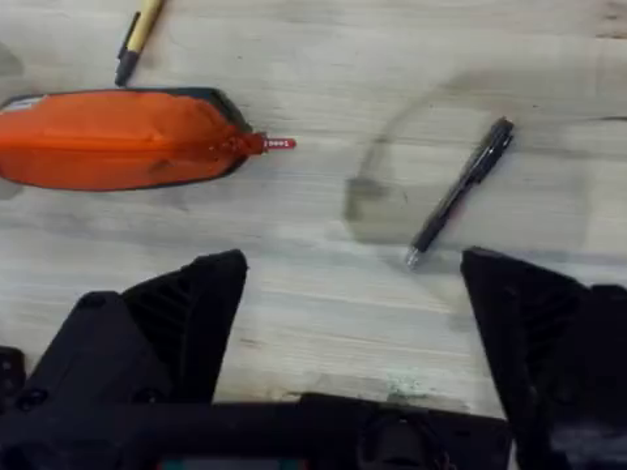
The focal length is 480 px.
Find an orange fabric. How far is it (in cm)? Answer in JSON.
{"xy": [123, 139], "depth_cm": 34.9}
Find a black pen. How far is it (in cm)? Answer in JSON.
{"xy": [491, 149], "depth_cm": 38.1}
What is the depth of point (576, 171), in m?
0.385
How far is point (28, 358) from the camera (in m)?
0.499
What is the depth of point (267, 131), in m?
0.412
